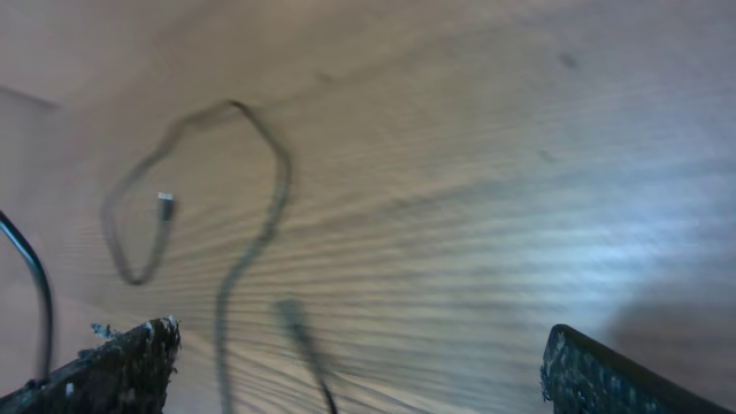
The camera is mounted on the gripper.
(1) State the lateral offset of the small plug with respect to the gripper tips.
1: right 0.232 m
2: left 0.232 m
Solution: 2: left 0.232 m
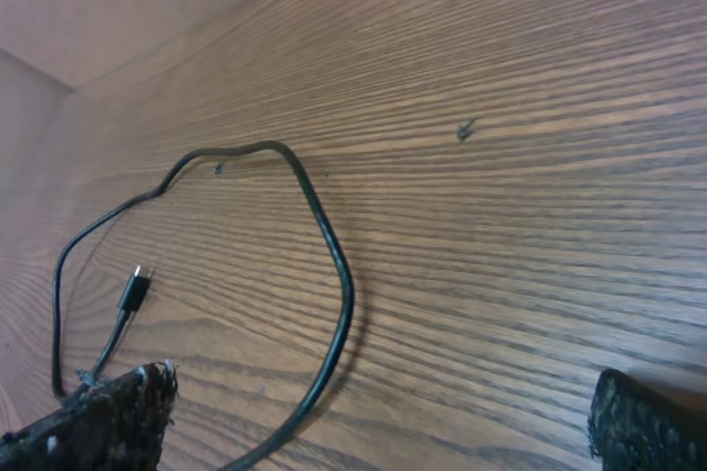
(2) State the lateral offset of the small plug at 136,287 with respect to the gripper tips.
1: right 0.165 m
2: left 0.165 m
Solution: 2: left 0.165 m
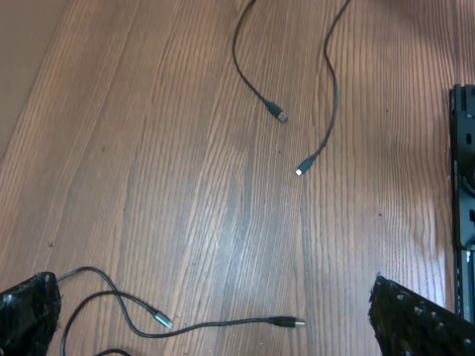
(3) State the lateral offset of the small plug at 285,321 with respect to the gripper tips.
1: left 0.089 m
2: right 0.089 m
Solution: 2: right 0.089 m
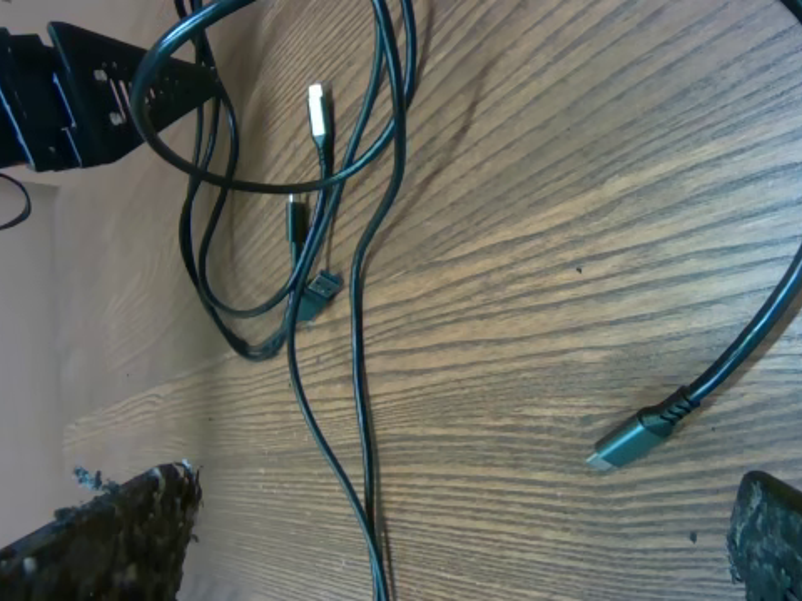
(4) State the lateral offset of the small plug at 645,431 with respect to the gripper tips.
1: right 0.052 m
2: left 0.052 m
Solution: 1: right 0.052 m
